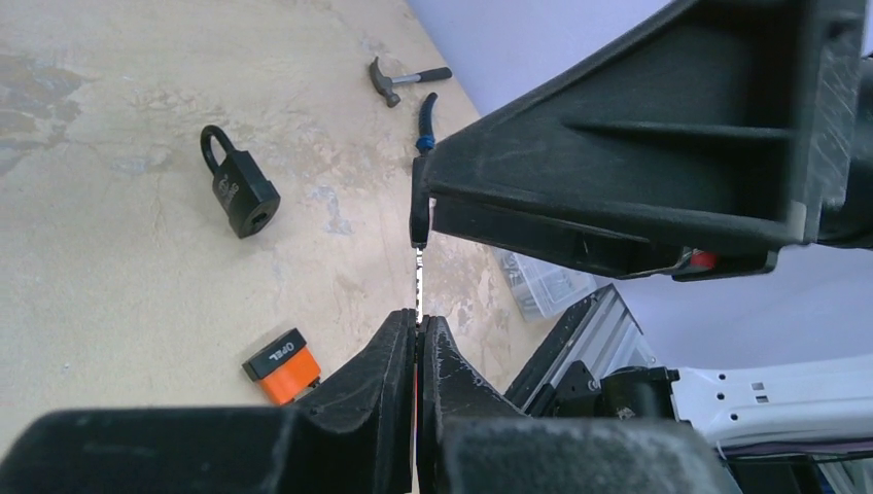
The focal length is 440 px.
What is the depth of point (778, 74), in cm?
9.6
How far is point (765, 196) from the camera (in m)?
0.090
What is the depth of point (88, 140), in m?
0.321
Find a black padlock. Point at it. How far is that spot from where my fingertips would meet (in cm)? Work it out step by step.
Where the fingertips would meet: pixel (419, 323), depth: about 14.8 cm
Black padlock: pixel (246, 195), depth: about 33.2 cm
Ahead = object depth - fingertip depth = 33.2 - 14.8 = 18.4 cm
Right of the fingertips: about -14.1 cm
Down from the fingertips: about -6.6 cm
Straight-line distance = sqrt(ahead^2 + right^2 + down^2) = sqrt(18.4^2 + (-14.1)^2 + (-6.6)^2) = 24.1 cm
